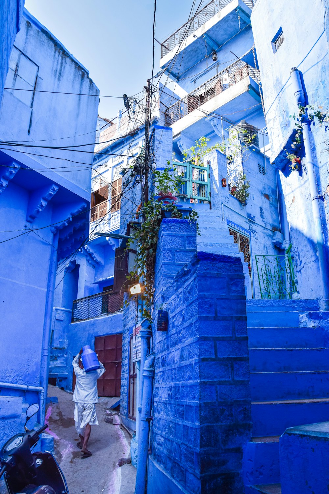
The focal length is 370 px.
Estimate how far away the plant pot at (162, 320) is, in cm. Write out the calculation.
Edge pixels: (162, 309), (161, 331)
Actual span ≈ 22.5 cm
Span in the image = √((162 − 161)² + (331 − 309)²) = 22 px
Depth = focal length × actual span / span in the image = 370 × 22.5 / 22 = 378.4 cm
